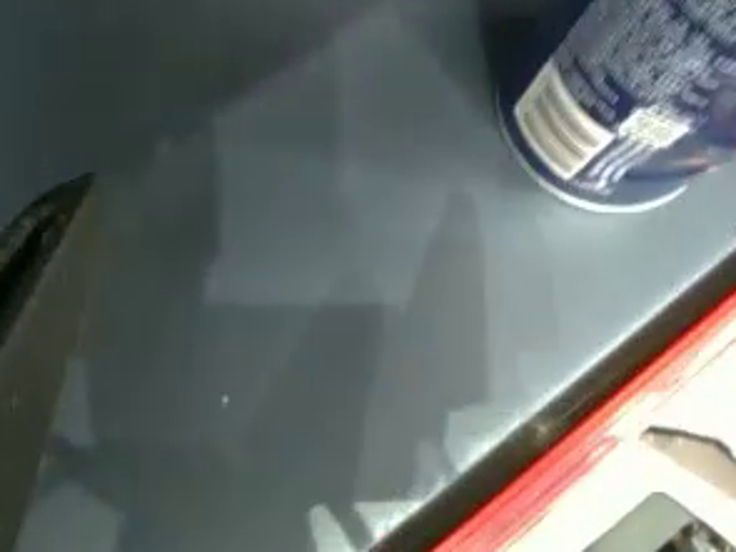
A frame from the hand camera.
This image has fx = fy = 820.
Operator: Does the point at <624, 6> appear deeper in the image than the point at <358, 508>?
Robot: No.
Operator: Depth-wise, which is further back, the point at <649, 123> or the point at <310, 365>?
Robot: The point at <310, 365>.
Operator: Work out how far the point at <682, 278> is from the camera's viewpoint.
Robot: Roughly 235 millimeters.
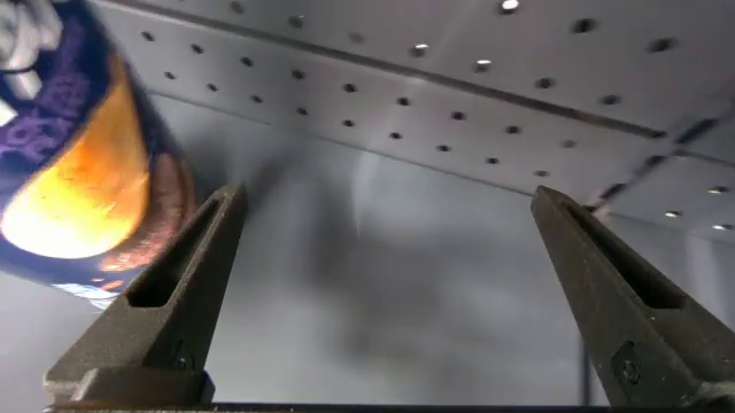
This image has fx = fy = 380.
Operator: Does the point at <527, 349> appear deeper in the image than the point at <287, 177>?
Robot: No.
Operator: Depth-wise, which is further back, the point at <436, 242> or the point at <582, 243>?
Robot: The point at <436, 242>.
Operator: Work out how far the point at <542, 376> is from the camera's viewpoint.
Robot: Roughly 171 millimeters.
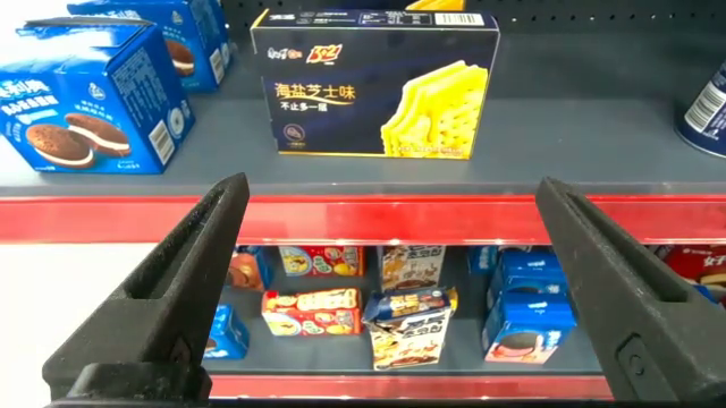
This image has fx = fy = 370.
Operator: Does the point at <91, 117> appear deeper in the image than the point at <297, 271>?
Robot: No.
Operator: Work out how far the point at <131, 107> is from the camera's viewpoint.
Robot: Roughly 265 millimeters.
